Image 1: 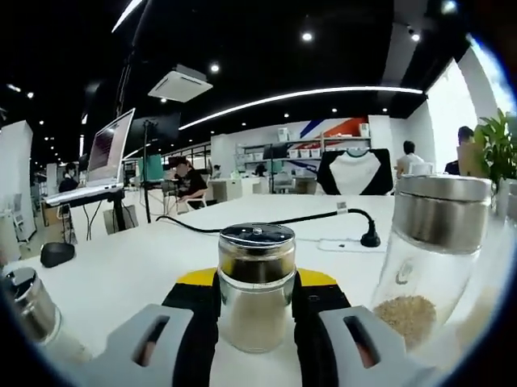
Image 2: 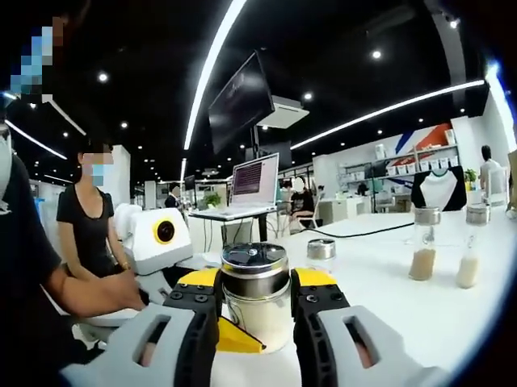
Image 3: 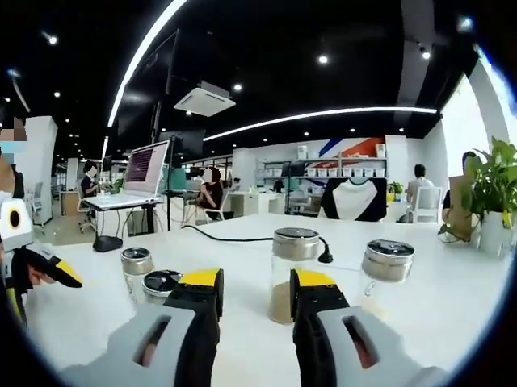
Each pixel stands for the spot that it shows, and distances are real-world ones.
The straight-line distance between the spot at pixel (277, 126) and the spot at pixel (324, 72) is 2.8 m.
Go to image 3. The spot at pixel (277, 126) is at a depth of 5.0 m.
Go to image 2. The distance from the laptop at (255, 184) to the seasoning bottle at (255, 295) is 0.7 m.
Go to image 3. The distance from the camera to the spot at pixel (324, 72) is 2.3 m.
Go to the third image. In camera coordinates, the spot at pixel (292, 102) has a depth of 3.6 m.
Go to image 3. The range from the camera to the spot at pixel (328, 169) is 4.7 m.
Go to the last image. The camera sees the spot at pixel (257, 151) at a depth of 5.8 m.
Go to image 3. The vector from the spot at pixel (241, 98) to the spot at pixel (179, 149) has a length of 2.4 m.
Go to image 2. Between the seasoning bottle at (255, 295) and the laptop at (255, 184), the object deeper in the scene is the laptop.
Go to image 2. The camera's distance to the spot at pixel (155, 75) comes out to 2.0 m.
